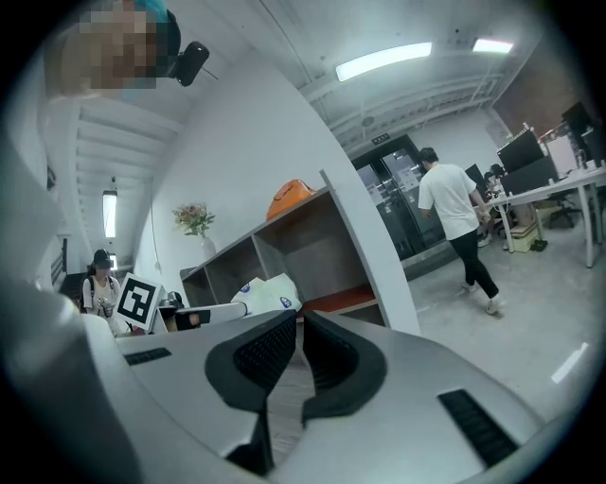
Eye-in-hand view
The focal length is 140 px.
Find the distance between the surface at 235,288 and the camera. Tell me briefly. Roughly 0.608 m from the viewpoint.
Distance of the surface at 337,159 from camera < 0.29 m? No.
How far away does the surface at 339,265 sit from the point where this was shot? Tell me briefly. Somewhere near 0.442 m.
The surface at 362,144 closer than 5 m to the lens? Yes.
Estimate how far from the lens the surface at 277,131 is. Answer in a sentence. The surface at 277,131 sits about 0.519 m away.
